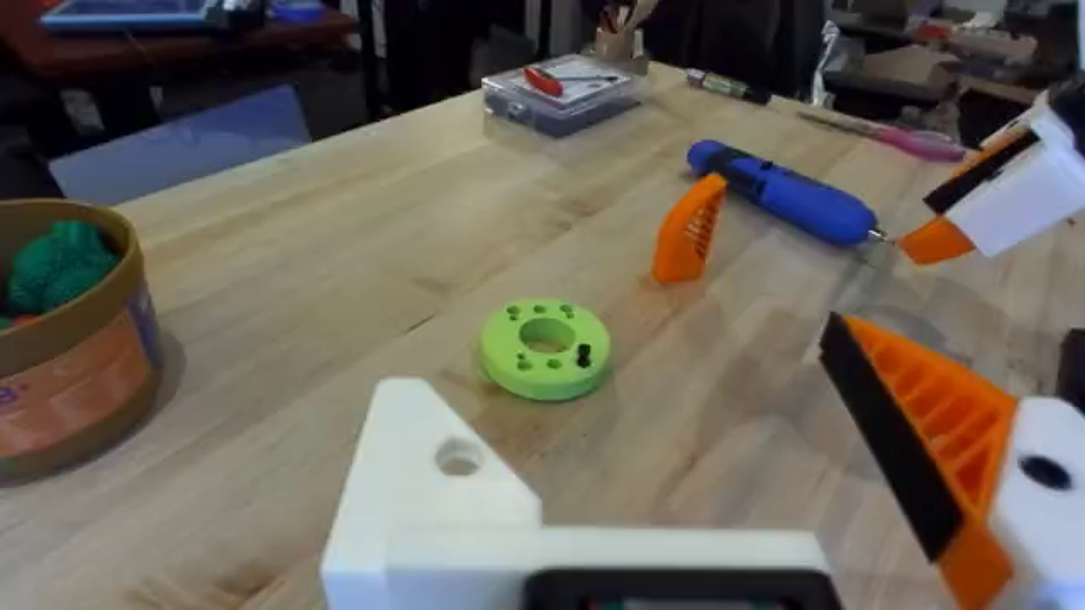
> Planning a pinch grasp on the perforated lime disc: how wide is it?
Options: 0.086 metres | 0.155 metres
0.086 metres
